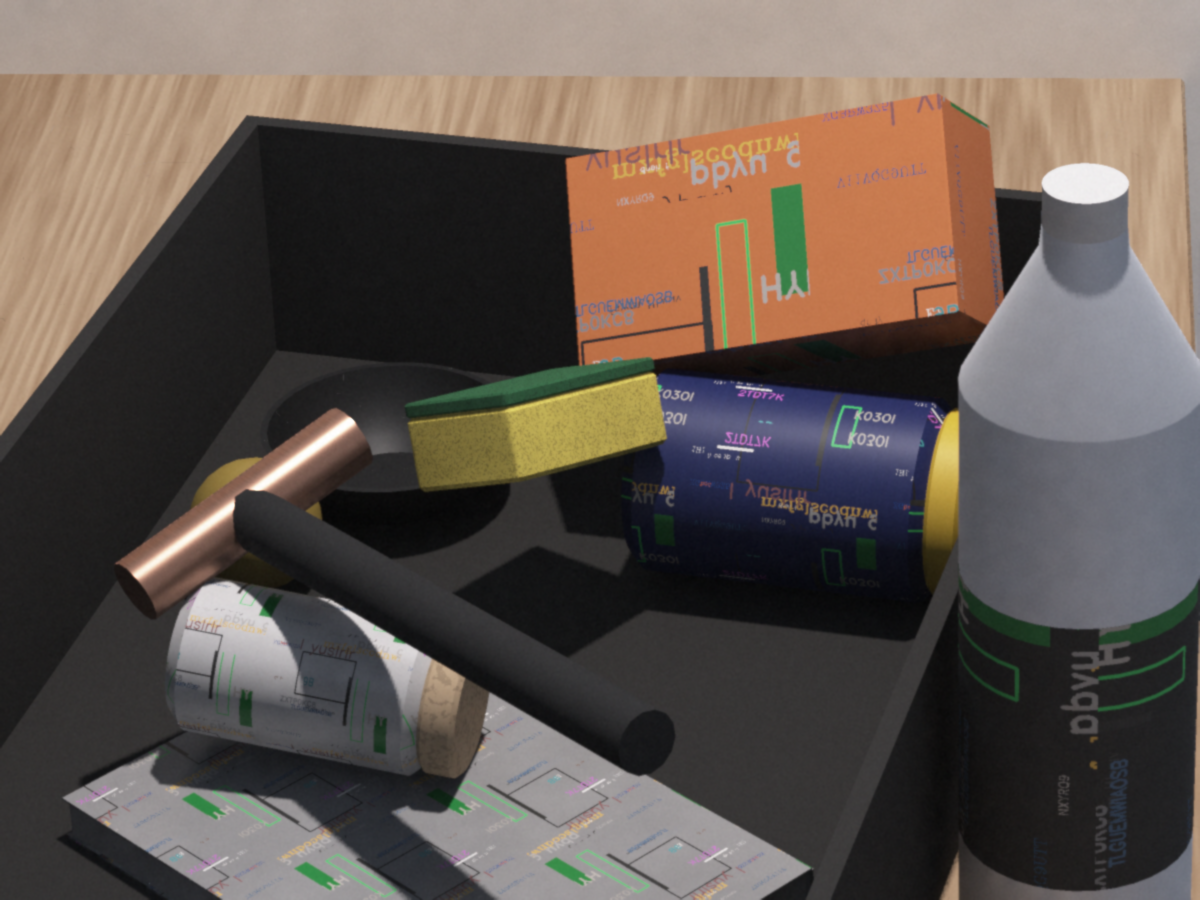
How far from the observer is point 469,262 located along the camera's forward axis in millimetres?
2148

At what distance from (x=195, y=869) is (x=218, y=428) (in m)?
0.36

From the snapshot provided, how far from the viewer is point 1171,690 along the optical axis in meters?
1.72

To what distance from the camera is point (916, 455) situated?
1.94m

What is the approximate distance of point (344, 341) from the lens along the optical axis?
2.19 metres

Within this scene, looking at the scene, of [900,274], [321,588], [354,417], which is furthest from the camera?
[354,417]

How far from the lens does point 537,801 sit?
72.70 inches

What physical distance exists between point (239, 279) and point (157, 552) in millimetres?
314

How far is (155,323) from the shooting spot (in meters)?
2.04

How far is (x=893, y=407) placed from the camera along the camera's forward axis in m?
1.96

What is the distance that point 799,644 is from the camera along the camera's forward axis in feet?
6.46

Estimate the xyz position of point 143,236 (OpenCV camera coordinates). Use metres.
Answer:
(-0.222, -0.104, 2.311)

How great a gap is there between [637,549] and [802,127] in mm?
189

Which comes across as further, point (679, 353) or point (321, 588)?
point (679, 353)

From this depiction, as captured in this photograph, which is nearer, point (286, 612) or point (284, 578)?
point (286, 612)

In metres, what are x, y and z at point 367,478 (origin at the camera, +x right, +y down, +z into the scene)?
(-0.102, 0.013, 2.091)

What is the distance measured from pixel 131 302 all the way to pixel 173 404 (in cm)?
7.7
